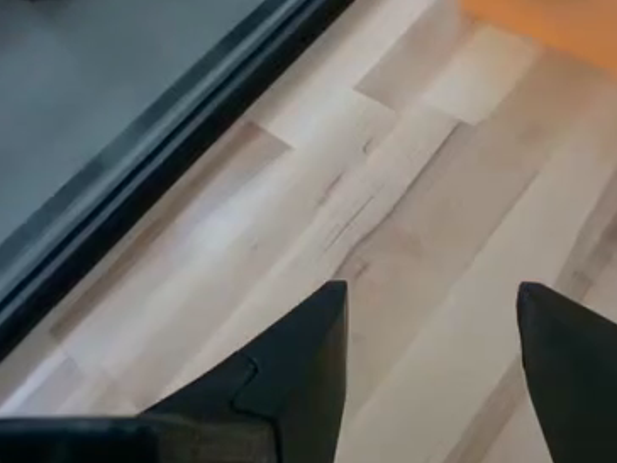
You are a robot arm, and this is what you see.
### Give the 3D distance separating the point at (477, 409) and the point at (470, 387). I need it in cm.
1.0 cm

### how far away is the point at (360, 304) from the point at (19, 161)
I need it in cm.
179.3 cm

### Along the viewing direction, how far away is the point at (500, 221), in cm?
27.3 cm

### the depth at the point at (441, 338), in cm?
25.9 cm

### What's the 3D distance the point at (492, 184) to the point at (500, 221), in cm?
2.3 cm

